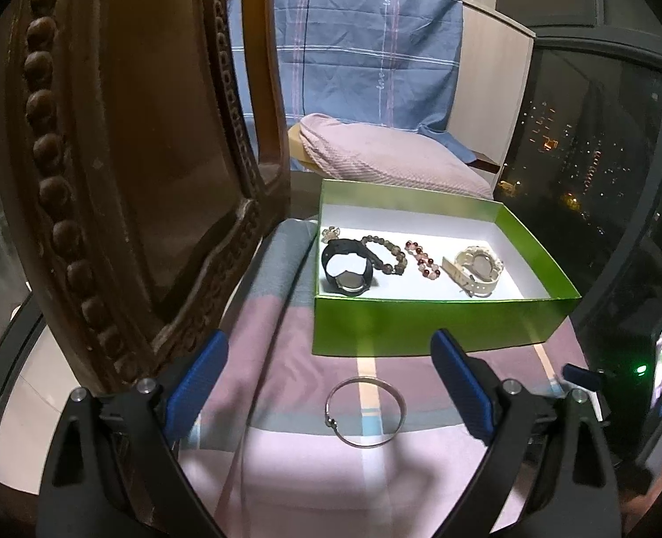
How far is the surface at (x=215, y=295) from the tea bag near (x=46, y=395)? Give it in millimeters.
not in view

Find a striped pink-and-grey cloth. Give the pixel, then the depth in millimeters.
(x=311, y=483), 137 mm

Tell me the distance between the camera and the pink pillow. Give it in millimeters.
412 mm

